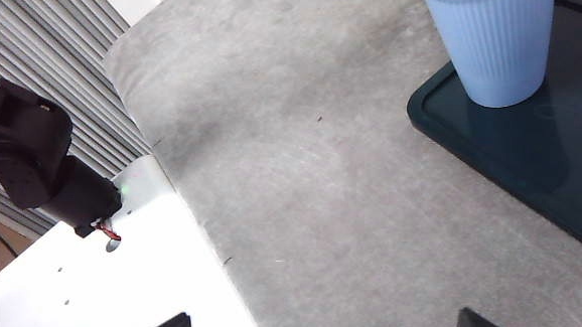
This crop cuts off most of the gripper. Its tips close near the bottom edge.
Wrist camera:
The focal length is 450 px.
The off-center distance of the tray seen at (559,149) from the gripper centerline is 16 cm to the right.
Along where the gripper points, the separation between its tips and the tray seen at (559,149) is 19 cm.
